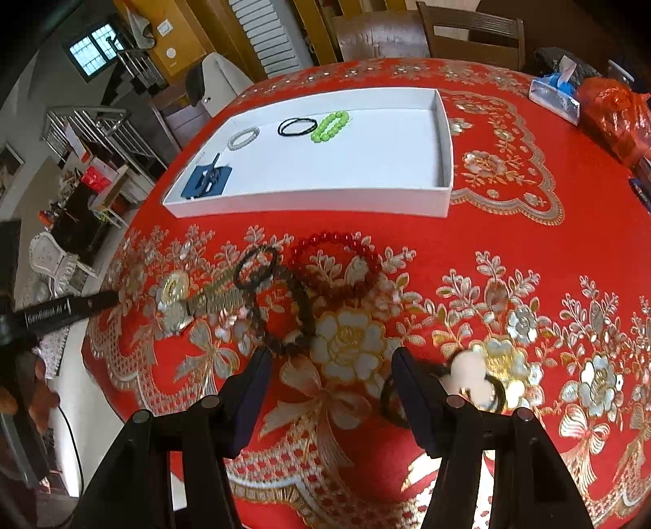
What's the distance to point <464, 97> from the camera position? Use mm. 259 millimetres
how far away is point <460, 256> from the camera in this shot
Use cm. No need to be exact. 17 centimetres
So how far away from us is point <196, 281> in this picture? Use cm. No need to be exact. 23 centimetres
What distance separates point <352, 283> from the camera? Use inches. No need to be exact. 7 inches
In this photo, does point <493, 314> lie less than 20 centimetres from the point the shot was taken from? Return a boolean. true
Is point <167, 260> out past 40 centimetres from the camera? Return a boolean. false
